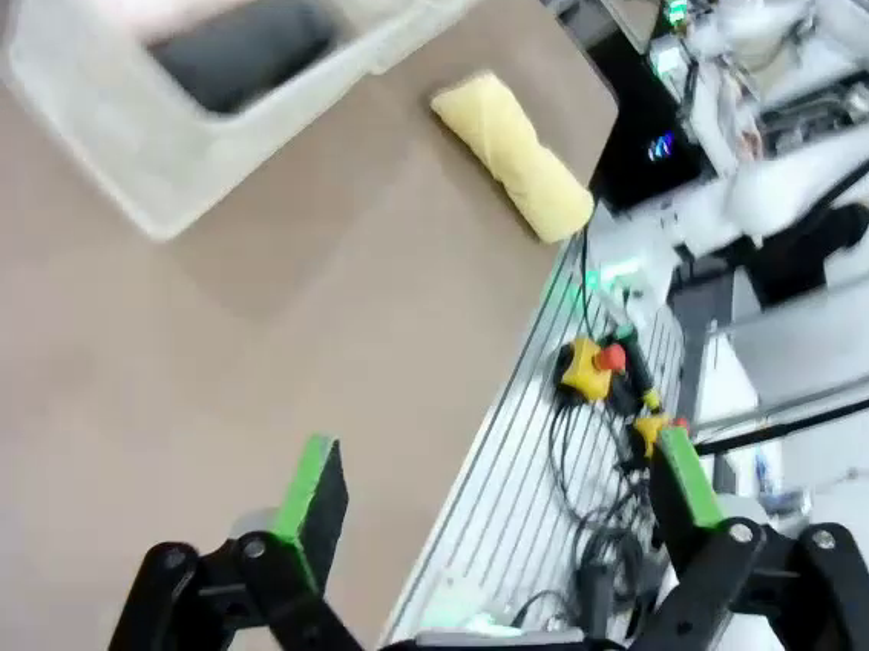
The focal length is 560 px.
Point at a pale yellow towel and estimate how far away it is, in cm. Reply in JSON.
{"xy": [482, 111], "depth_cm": 58.5}
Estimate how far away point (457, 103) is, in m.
0.589
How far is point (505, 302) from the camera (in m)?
0.604
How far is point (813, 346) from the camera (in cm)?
287.5
